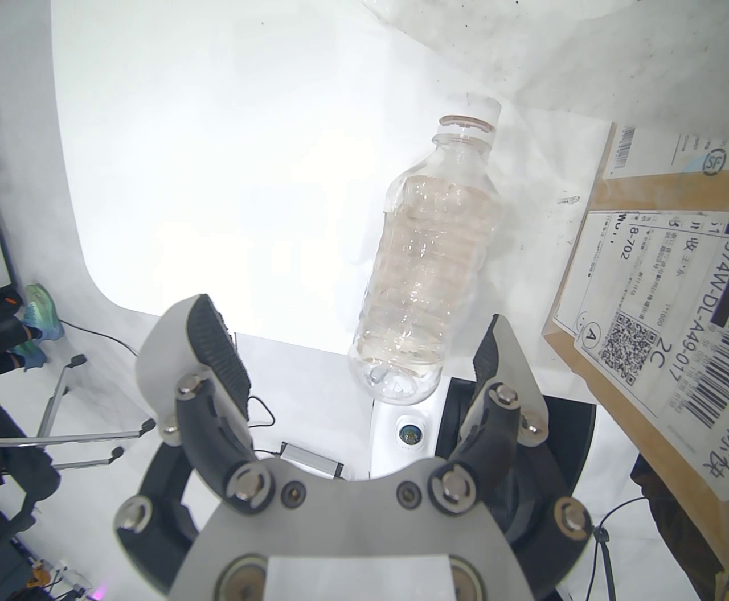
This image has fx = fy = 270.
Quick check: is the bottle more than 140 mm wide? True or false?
false
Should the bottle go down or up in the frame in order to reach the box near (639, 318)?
down
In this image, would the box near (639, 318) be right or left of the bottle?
right
